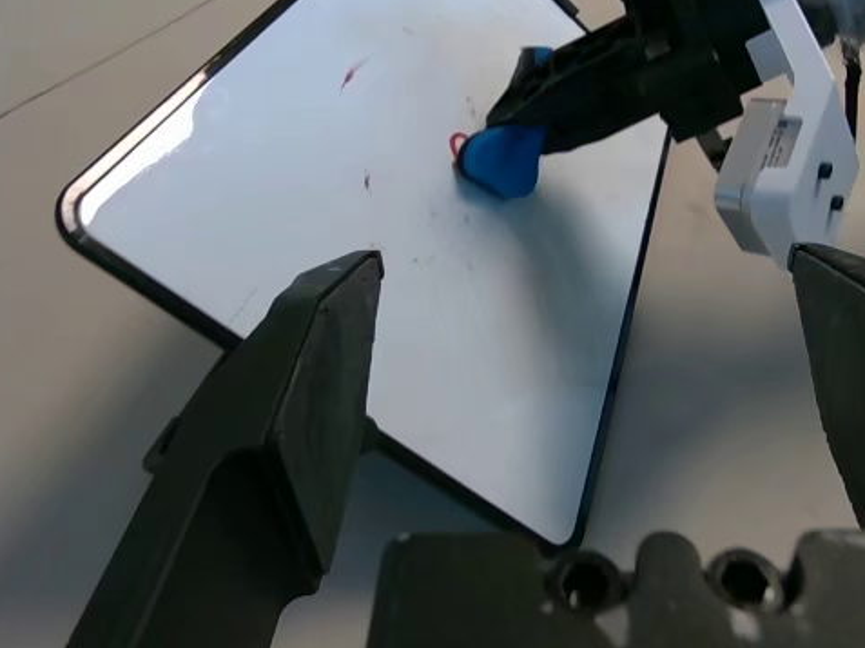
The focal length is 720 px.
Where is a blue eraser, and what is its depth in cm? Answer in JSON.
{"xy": [499, 158], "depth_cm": 31.3}
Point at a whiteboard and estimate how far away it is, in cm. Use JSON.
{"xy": [298, 155], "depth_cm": 25.9}
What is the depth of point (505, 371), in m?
0.28
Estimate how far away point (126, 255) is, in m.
0.21
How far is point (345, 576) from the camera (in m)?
0.25
